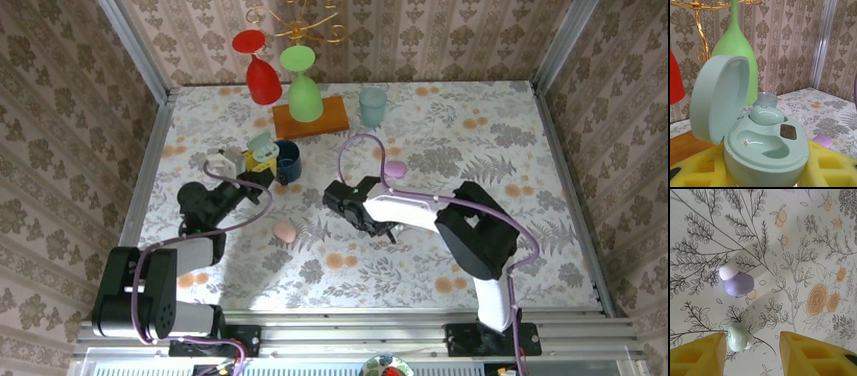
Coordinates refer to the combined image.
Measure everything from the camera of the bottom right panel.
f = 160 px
Distance between end-effector fingertips and the small whitish knob at column 728, row 271, in centimeters? Number only.
4.5

